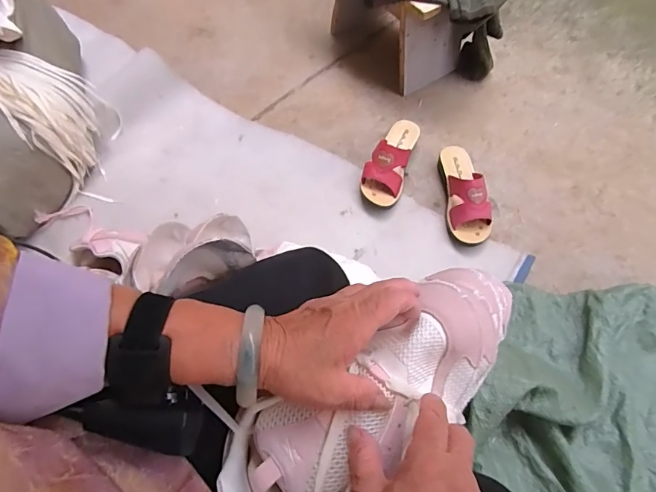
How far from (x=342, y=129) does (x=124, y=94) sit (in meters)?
0.509

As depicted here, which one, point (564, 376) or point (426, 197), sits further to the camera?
point (426, 197)

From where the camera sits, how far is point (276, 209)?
895 mm

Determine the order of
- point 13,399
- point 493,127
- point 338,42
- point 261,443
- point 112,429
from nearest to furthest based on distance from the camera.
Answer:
point 13,399 < point 112,429 < point 261,443 < point 493,127 < point 338,42

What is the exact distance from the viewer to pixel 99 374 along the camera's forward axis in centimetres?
25.6

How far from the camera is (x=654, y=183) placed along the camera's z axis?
920 mm

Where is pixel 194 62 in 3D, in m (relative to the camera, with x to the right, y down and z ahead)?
(-0.347, -0.477, 1.127)

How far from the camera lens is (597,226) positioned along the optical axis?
0.871m

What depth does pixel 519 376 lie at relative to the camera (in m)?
0.627

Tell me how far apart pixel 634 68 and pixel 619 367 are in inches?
30.51

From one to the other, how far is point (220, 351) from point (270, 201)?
65.2 cm

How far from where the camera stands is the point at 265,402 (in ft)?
1.039

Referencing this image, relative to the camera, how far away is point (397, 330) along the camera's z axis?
0.358 metres

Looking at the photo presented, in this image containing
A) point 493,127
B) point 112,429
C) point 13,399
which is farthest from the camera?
point 493,127

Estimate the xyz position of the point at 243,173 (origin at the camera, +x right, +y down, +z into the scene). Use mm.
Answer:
(-181, -155, 927)

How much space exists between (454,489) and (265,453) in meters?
0.138

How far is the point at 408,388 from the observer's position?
32.6 cm

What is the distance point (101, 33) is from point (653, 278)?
1404mm

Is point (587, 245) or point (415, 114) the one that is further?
point (415, 114)

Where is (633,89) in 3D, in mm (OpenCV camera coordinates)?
(733, -375, 1050)

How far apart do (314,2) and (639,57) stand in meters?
0.851

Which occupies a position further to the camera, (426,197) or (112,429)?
(426,197)

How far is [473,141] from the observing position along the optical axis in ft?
3.155
